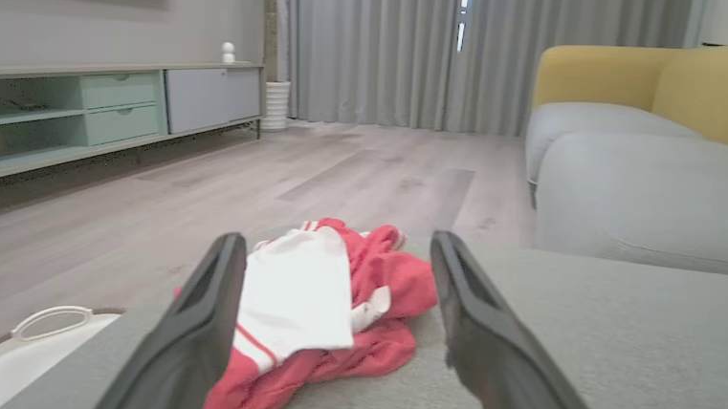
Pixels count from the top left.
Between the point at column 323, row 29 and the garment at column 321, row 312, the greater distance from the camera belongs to the point at column 323, row 29.
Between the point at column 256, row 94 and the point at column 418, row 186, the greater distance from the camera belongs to the point at column 256, row 94.
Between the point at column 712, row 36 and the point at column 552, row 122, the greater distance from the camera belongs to the point at column 712, row 36.
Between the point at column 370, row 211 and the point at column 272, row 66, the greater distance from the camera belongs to the point at column 272, row 66.
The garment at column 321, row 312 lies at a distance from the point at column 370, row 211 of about 1.5 m.
